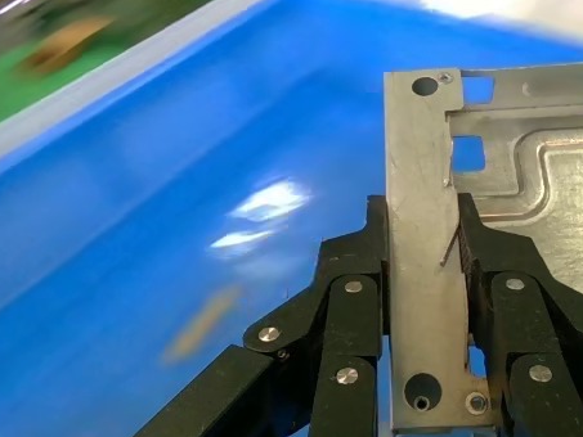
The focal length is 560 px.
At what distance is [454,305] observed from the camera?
0.473 feet

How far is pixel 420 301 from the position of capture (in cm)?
14.7

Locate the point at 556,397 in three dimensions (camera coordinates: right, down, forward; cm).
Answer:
(4.3, 3.0, 8.7)

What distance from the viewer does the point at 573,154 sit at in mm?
179

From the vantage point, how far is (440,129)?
0.561 feet

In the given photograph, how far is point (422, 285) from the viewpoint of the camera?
14.8cm

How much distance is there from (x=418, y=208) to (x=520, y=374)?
0.242 feet

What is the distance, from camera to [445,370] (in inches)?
5.40

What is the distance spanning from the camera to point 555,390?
0.088m

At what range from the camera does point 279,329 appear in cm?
11.3

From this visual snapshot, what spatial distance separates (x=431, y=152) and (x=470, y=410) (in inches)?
3.00

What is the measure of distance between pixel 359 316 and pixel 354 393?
2.1 centimetres

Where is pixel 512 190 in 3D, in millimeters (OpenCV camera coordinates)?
(74, -9, 178)

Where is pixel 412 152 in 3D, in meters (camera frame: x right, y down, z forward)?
(0.037, -0.020, 0.169)

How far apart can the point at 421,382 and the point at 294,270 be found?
19.5 cm

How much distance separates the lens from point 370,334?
108 mm
